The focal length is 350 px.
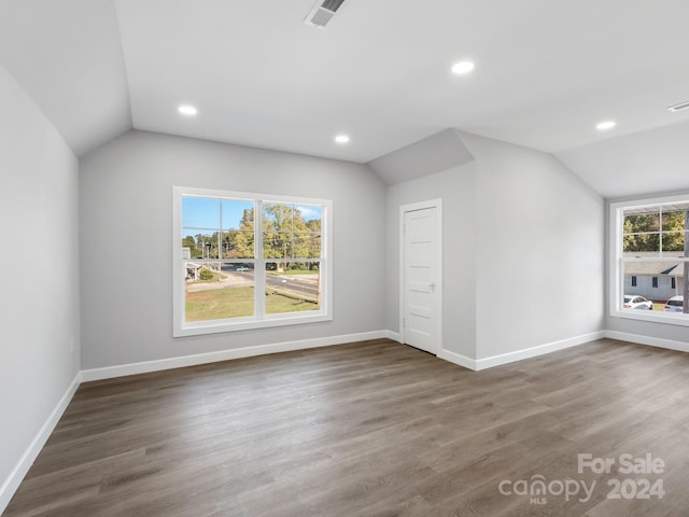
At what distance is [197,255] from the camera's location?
14.3ft

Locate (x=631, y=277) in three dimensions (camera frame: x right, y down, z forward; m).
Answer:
(4.56, 0.30, 5.49)

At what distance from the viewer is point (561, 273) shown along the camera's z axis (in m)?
4.90

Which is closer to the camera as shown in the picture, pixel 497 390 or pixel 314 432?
pixel 314 432

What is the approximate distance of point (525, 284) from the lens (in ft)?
14.8

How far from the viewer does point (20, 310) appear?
7.02 feet

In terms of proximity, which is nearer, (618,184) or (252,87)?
(252,87)

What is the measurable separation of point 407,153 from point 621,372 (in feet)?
12.0

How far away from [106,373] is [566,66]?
17.0 feet

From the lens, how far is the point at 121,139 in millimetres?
3840

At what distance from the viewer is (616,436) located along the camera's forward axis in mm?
2572

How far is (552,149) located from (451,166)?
4.88 feet

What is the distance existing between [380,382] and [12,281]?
3087mm

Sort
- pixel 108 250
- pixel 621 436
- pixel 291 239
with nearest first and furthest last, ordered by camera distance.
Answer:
pixel 621 436 < pixel 108 250 < pixel 291 239

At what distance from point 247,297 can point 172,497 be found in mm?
2940

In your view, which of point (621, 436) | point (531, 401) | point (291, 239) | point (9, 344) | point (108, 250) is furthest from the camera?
point (291, 239)

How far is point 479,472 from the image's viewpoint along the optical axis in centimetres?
217

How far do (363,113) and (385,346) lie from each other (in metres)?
3.23

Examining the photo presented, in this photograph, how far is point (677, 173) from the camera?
452 centimetres

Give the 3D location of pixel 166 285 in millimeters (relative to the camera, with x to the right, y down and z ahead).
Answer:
(-2095, 323, 4059)

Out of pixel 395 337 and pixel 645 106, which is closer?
pixel 645 106

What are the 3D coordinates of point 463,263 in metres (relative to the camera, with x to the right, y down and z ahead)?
(1.46, 0.06, 4.23)

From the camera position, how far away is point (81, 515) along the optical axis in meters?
1.81
